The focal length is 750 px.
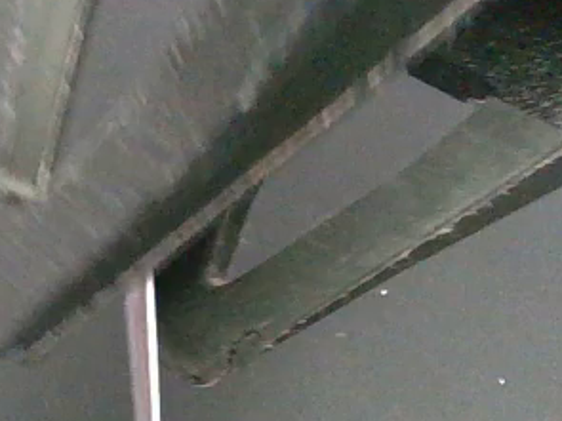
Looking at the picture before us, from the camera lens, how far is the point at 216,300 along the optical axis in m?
0.108

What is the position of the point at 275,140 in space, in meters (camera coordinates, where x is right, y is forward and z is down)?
(-0.001, 0.064, -0.006)

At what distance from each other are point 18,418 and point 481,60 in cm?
24.7

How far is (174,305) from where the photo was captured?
0.110m

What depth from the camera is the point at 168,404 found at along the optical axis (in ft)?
0.958

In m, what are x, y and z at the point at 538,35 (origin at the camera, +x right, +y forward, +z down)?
(0.032, 0.106, -0.022)

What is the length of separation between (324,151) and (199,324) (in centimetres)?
29.5

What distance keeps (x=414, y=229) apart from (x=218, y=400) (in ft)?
0.682

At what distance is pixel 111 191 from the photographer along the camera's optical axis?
0.215 feet

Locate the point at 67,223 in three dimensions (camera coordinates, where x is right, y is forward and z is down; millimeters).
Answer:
(-20, 68, 1)

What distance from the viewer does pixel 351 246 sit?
0.105 metres

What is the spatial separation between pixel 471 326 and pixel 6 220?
26.9 centimetres

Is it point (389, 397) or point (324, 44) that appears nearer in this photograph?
point (324, 44)

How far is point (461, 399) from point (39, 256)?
0.250 metres

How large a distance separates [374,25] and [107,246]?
0.029 meters

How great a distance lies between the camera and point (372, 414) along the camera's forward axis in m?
0.288

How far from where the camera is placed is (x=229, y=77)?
2.37 inches

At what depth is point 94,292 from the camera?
6.9 cm

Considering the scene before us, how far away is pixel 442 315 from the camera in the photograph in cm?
32.0

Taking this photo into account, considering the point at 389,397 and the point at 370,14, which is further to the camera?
the point at 389,397
